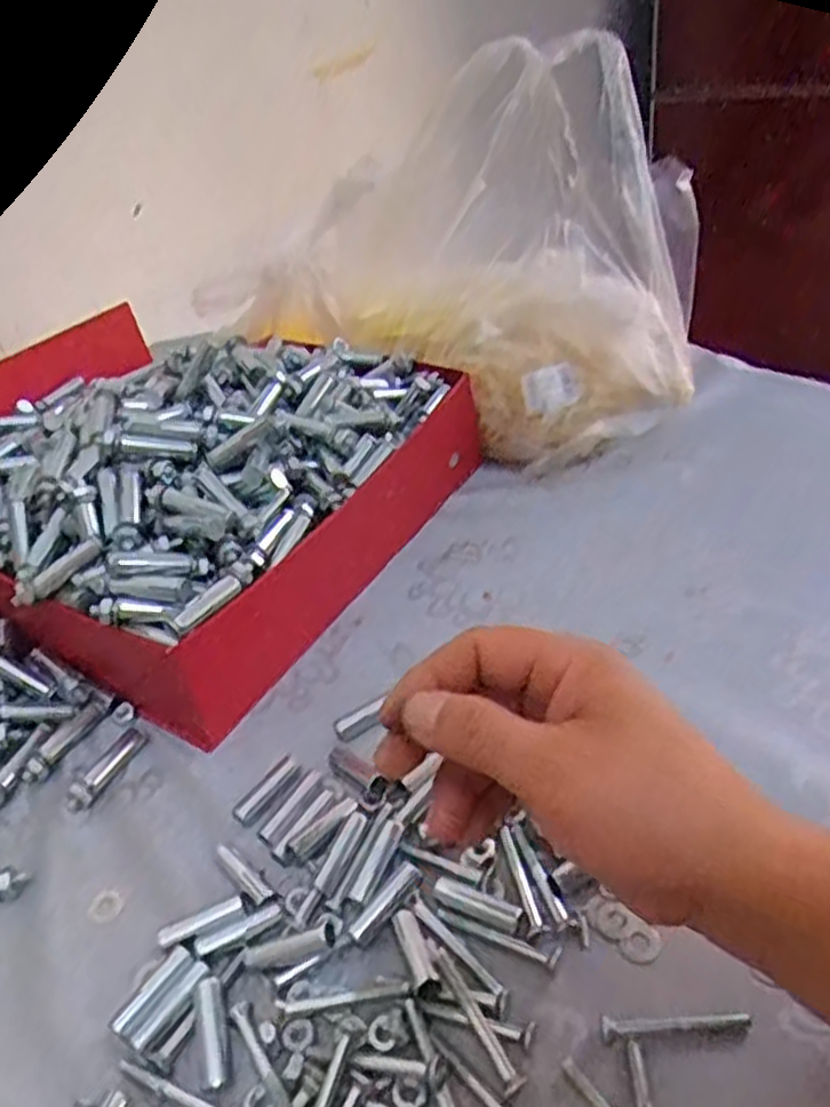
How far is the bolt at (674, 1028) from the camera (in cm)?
32.5
